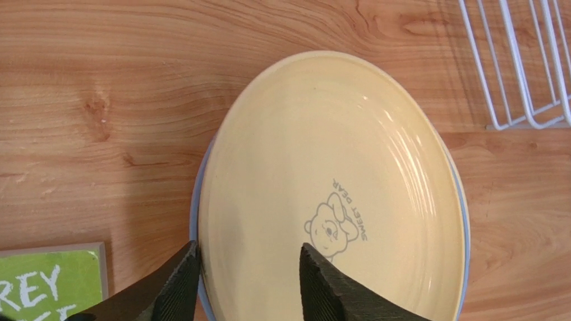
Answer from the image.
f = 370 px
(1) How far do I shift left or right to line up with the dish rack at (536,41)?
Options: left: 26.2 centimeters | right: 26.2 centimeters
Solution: right: 26.2 centimeters
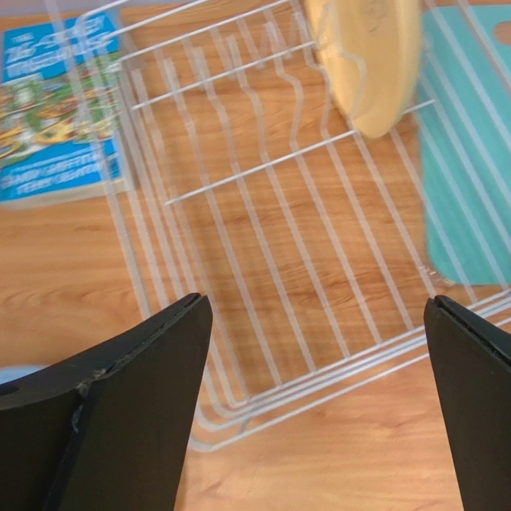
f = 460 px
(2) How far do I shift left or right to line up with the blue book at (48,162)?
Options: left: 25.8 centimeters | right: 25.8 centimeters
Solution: left: 25.8 centimeters
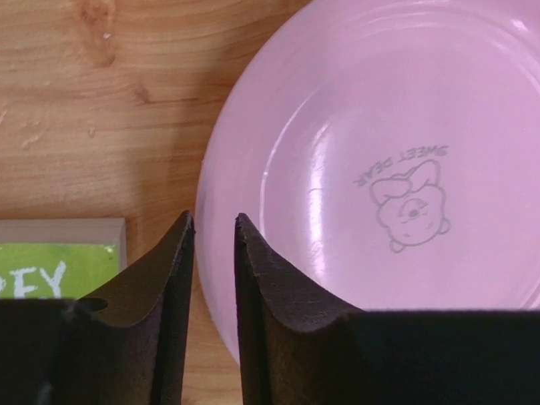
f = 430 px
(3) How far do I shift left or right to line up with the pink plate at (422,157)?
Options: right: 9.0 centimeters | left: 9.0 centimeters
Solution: right: 9.0 centimeters
